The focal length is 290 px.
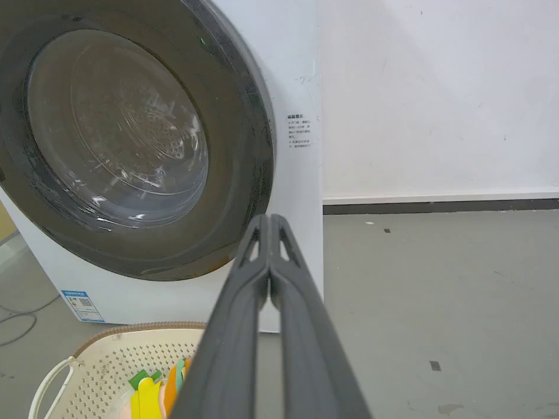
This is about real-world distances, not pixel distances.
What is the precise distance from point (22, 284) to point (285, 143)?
1056 mm

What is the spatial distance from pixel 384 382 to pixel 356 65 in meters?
0.769

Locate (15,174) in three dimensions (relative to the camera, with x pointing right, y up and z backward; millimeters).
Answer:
(-445, 59, -451)

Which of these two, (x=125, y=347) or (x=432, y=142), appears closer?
(x=125, y=347)

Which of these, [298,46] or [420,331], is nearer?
[298,46]

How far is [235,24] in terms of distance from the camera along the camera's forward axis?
1.104 ft

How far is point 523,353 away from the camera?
58.0cm

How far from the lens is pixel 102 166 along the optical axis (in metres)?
0.507

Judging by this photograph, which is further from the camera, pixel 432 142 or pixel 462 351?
pixel 432 142

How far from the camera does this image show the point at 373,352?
2.014 feet

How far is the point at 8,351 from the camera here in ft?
2.205

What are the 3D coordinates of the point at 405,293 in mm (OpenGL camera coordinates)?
(315, -211, -737)

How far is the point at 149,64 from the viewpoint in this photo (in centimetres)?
39.0

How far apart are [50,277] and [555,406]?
102.4 centimetres

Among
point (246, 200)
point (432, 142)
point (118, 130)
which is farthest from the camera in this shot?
point (432, 142)

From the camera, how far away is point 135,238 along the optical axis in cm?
49.5

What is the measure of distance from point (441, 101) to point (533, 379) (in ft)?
2.271

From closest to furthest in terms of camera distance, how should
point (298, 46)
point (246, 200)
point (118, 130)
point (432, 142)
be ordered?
point (298, 46)
point (246, 200)
point (118, 130)
point (432, 142)

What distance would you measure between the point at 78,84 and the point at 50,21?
0.329 ft

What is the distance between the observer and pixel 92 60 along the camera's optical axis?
1.285 ft

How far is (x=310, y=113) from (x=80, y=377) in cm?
58.6

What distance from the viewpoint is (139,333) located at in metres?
0.530

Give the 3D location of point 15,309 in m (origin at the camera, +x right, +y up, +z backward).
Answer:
(-0.794, -0.302, -0.802)
